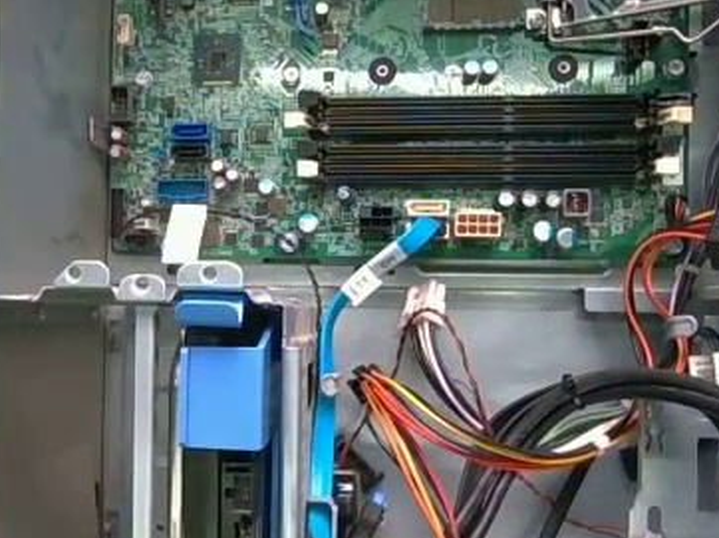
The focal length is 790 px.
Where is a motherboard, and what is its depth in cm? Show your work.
Location: (396, 14)
Endpoints: (114, 35), (694, 35)
Apparent size = 694 - 114 = 580 px
Physical size: about 24.0 cm
Depth = focal length * physical size / apparent size = 790 * 24.0 / 580 = 32.7 cm
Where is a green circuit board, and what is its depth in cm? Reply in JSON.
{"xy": [223, 50], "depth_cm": 34.4}
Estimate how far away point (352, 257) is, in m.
0.34
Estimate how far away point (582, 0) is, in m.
0.32
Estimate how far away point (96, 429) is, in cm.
34.9
